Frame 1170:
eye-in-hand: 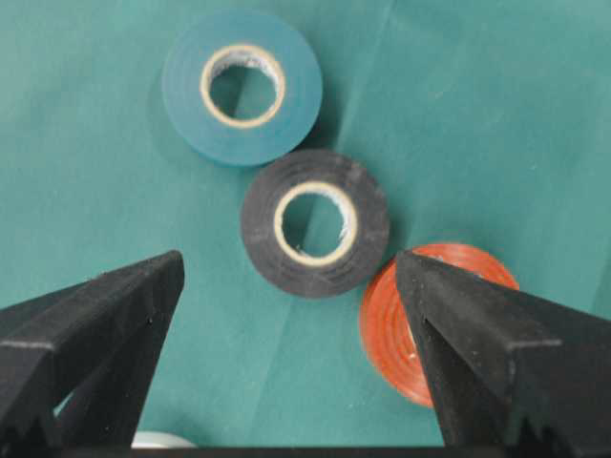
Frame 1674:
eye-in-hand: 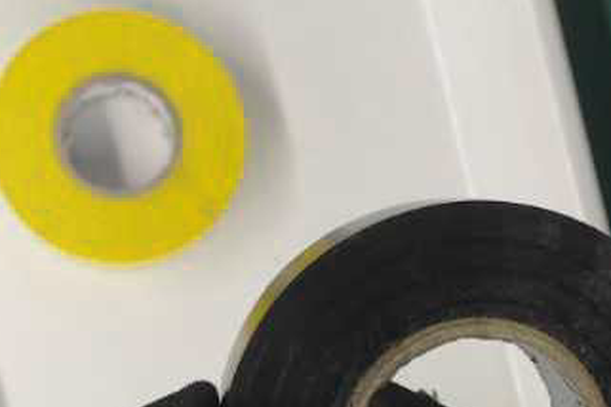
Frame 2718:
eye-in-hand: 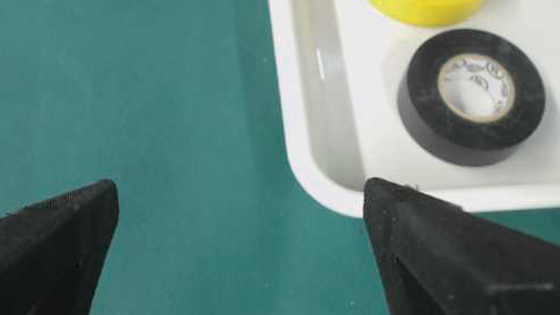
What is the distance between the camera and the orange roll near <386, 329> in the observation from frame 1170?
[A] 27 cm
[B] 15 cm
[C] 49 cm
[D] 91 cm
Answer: [A]
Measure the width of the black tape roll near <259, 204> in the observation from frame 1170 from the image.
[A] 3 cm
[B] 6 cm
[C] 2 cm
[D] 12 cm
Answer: [B]
